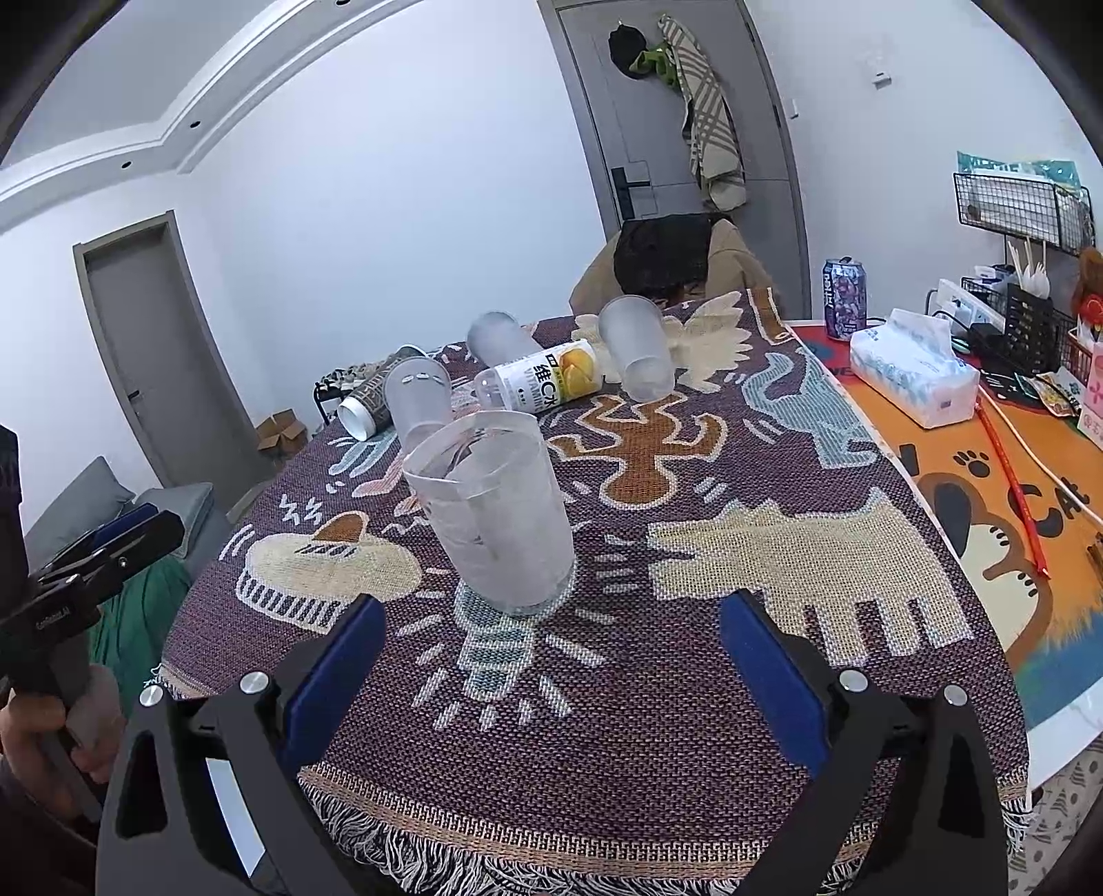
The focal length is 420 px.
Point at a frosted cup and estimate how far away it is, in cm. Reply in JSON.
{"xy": [488, 527], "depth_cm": 19.4}
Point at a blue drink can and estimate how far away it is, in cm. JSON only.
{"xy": [844, 278], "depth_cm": 41.6}
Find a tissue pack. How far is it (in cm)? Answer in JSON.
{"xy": [905, 355], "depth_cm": 29.4}
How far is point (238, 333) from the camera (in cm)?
216.0
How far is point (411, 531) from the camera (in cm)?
33.6
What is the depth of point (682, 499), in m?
0.295
